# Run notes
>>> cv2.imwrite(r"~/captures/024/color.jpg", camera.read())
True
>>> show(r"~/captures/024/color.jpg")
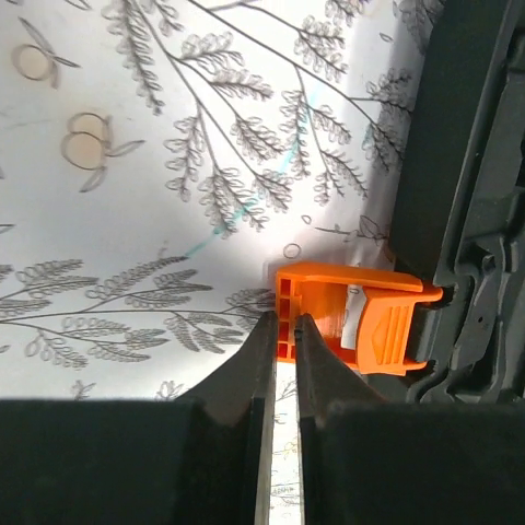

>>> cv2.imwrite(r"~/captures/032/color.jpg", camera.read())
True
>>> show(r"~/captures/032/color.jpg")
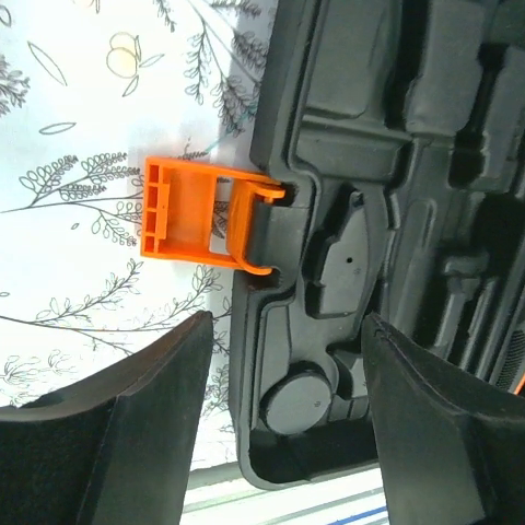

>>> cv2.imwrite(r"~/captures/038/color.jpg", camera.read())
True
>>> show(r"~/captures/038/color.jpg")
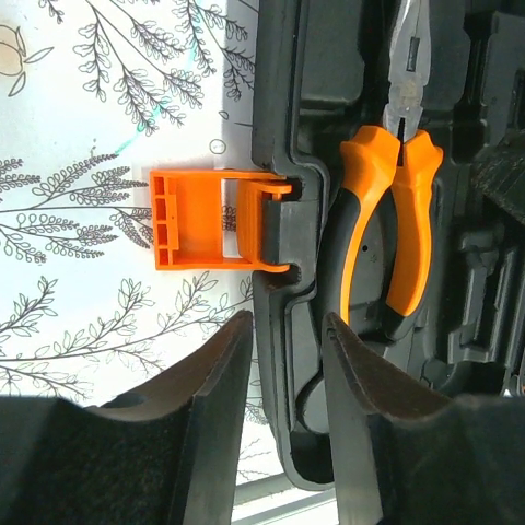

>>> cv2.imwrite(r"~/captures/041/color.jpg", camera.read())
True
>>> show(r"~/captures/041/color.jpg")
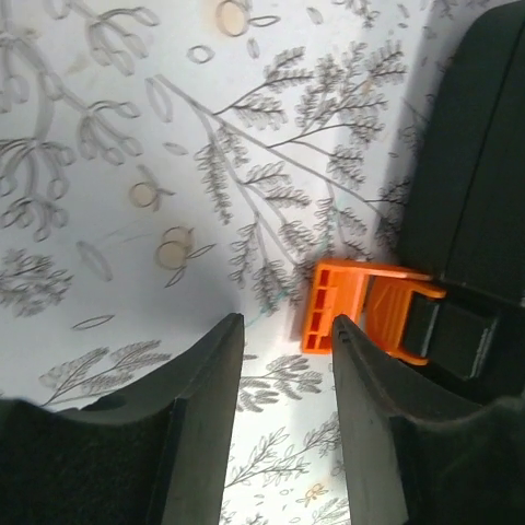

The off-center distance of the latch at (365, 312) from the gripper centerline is 3.2 cm to the right.
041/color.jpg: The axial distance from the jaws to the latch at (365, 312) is 1.7 cm.
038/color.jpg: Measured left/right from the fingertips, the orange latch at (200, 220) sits 3.2 cm to the left.
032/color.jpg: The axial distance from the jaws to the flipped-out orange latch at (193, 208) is 4.0 cm.
